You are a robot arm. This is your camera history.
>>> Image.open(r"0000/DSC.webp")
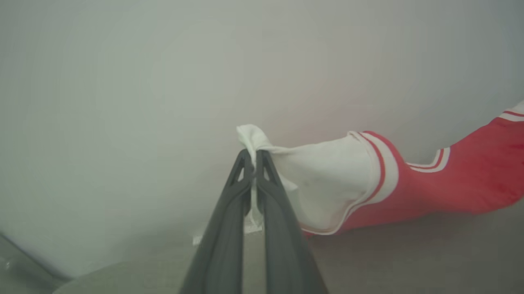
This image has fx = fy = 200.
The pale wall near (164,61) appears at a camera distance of 307 millimeters.
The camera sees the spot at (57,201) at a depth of 410 millimeters.
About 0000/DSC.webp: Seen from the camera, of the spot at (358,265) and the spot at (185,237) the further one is the spot at (185,237).
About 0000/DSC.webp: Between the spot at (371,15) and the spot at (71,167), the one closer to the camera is the spot at (371,15).
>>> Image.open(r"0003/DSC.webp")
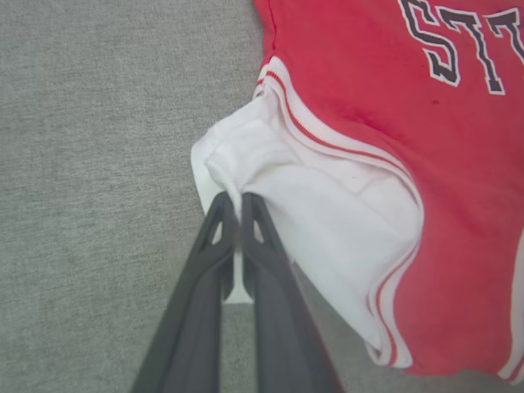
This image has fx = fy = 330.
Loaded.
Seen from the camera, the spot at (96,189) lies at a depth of 141 millimeters.
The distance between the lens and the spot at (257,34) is 176 millimeters.
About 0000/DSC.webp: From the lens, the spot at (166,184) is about 412 millimeters away.
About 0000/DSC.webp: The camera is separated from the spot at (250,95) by 343 millimeters.
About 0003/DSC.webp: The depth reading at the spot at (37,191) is 136 millimeters.
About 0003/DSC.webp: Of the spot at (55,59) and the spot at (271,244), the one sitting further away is the spot at (55,59).
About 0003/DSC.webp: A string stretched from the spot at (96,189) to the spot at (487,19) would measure 260 millimeters.
